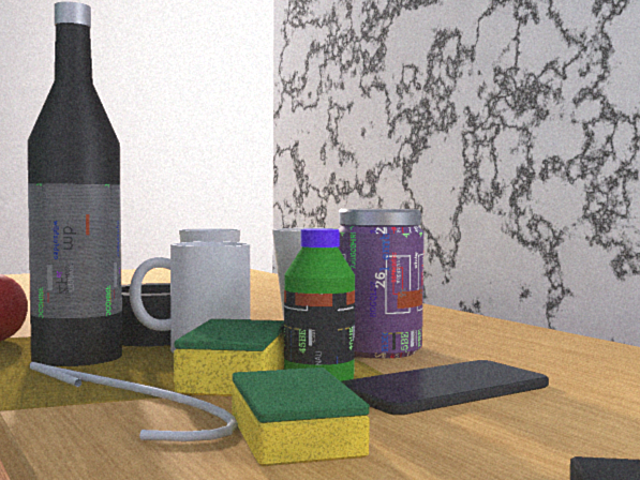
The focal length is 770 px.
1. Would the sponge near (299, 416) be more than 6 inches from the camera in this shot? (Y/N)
Y.
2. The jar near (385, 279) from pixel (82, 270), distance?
10.0 inches.
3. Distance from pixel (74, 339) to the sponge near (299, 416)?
11.6 inches.
